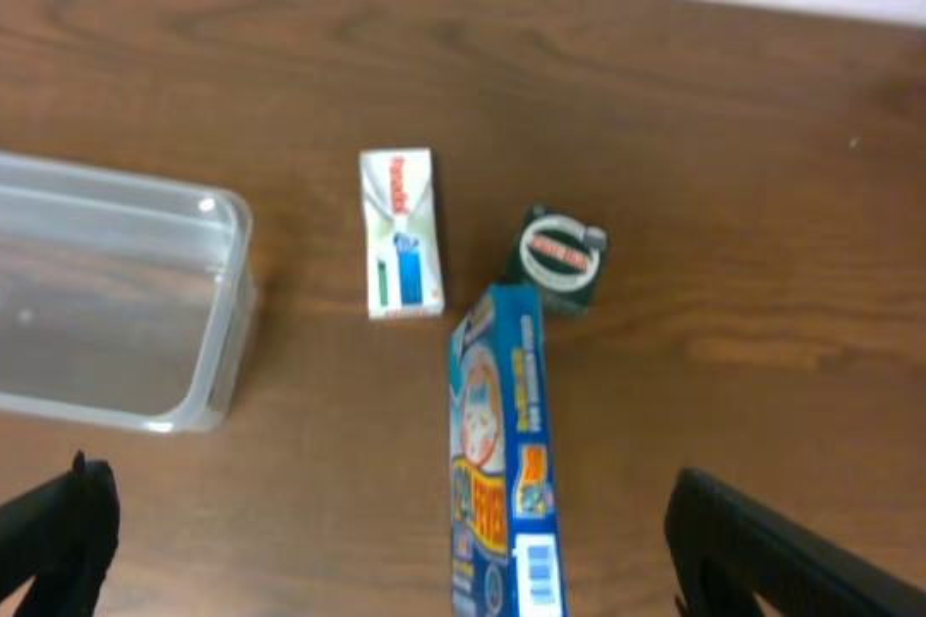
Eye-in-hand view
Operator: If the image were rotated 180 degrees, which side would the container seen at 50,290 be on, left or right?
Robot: Right.
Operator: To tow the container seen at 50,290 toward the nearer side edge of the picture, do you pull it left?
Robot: Yes.
